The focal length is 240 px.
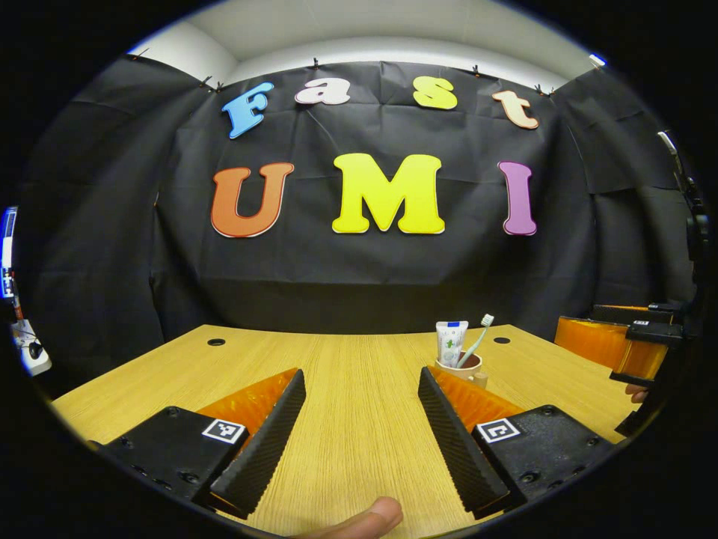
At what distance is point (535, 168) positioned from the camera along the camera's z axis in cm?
62.2

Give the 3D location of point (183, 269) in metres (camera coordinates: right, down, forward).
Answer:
(-0.597, -0.007, 0.657)

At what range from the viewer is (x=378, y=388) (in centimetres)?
37.7

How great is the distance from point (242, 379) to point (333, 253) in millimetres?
441

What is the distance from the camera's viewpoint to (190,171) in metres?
0.619

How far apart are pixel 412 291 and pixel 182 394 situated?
639 mm

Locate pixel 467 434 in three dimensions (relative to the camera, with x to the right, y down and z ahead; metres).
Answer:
(0.037, 0.064, 0.057)

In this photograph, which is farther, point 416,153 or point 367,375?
point 416,153

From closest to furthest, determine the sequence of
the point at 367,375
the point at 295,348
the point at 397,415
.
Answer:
1. the point at 397,415
2. the point at 367,375
3. the point at 295,348

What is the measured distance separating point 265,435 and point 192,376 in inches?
17.23

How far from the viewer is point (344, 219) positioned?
0.671m

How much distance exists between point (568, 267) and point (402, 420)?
0.793 meters

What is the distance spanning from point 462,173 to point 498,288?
1.454ft

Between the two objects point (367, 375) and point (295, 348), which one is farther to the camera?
point (295, 348)

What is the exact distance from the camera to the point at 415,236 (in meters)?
0.672

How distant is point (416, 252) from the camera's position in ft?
2.208

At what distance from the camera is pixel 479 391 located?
87 mm

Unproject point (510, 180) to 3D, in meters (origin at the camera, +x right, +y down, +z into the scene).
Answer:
(0.497, -0.341, 0.625)

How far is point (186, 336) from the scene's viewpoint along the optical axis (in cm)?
52.9

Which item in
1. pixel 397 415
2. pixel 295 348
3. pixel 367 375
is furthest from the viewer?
pixel 295 348

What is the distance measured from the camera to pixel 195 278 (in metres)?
0.662

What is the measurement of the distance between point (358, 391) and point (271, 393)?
1.066ft

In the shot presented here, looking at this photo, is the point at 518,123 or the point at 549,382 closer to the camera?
the point at 549,382
